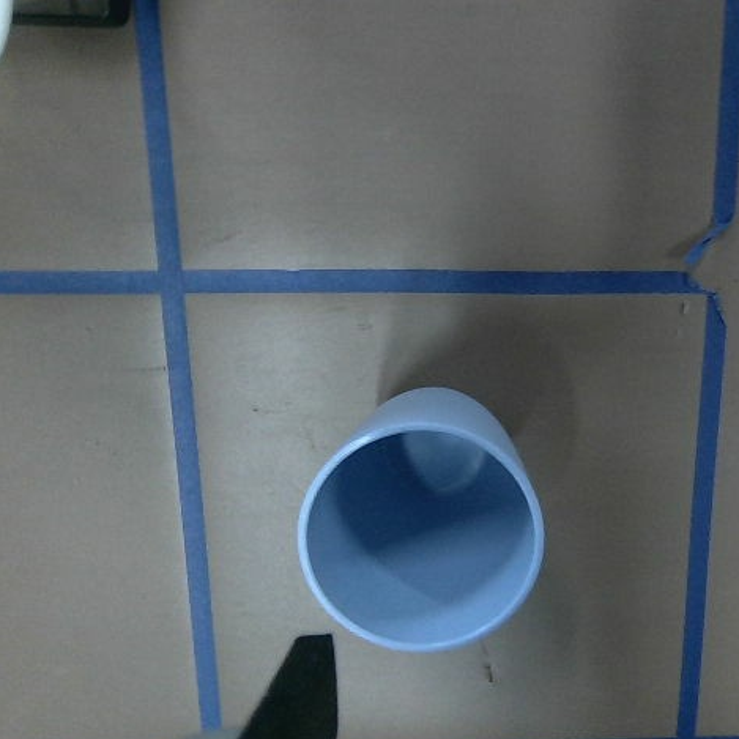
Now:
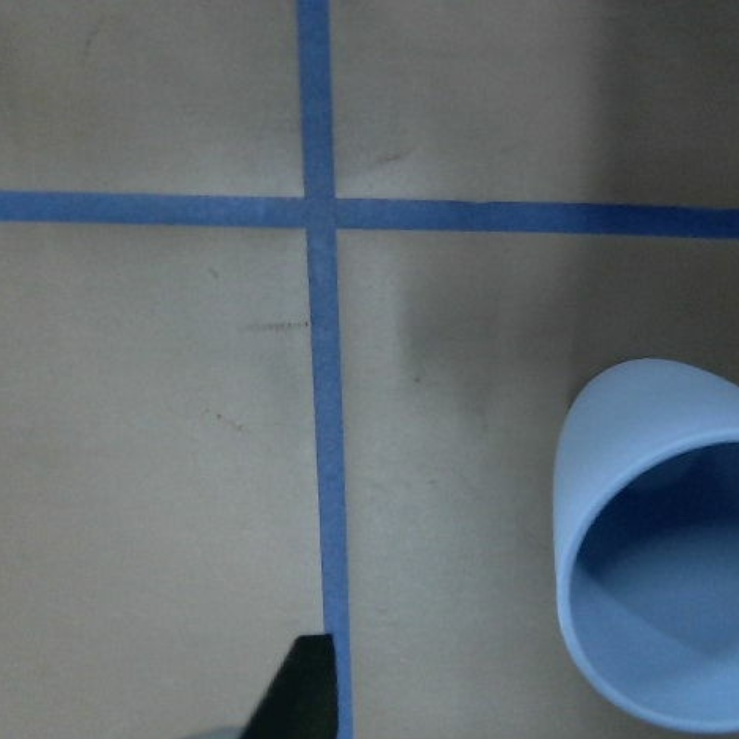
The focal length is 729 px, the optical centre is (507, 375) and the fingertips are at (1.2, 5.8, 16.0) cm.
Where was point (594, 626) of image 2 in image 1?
[350, 581]
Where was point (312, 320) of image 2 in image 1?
[169, 365]
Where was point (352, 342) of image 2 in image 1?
[201, 381]
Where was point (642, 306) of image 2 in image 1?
[426, 347]
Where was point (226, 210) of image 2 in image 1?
[97, 281]
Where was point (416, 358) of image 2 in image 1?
[253, 392]
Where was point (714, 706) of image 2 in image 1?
[432, 634]
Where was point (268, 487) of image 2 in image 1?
[139, 501]
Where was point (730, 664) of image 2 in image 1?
[455, 607]
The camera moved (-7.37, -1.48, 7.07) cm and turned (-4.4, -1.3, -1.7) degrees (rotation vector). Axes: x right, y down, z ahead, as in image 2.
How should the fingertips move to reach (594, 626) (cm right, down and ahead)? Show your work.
In image 1: (350, 581)
Lens distortion: small
Corrected for the turn = (350, 581) rotated by (4.4, 1.3, 1.7) degrees = (365, 517)
Parallax in x = 365 - 594 = -229 px
Pixels from centre = 365 - 507 = -142 px
Depth = (focal length * move right - pixels from centre * move ahead) / parallax = (729 * (-7.37) - (-142) * 7.07) / (-229) = (-5372.73 - (-1003.94)) / (-229) = -4368.79 / (-229) = 19.1 cm
Right of the camera = (x - centre x) * depth / focal length = (594 - 507) * 19.1 / 729 = 2.3 cm
Down from the camera = (y - centre y) * depth / focal length = (626 - 375) * 19.1 / 729 = 6.6 cm
Offset = (right, down, depth) - fingertips = (2.3, 6.6, 19.1) - (1.2, 5.8, 16.0) = (1.1, 0.8, 3.1) cm
Would the fingertips close on that exact spot? no
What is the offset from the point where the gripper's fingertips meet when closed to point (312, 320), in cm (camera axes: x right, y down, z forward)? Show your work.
In image 1: (169, 365)
Lens distortion: small
Corrected for the turn = (169, 365) rotated by (4.4, 1.3, 1.7) degrees = (189, 299)
Parallax in x = 189 - 312 = -123 px
Pixels from centre = 189 - 507 = -318 px
Depth = (focal length * move right - pixels from centre * move ahead) / parallax = (729 * (-7.37) - (-318) * 7.07) / (-123) = (-5372.73 - (-2248.26)) / (-123) = -3124.47 / (-123) = 25.4 cm
Right of the camera = (x - centre x) * depth / focal length = (312 - 507) * 25.4 / 729 = -6.8 cm
Down from the camera = (y - centre y) * depth / focal length = (320 - 375) * 25.4 / 729 = -1.9 cm
Offset = (right, down, depth) - fingertips = (-6.8, -1.9, 25.4) - (1.2, 5.8, 16.0) = (-8.0, -7.7, 9.4) cm
Would the fingertips close on that exact spot? no
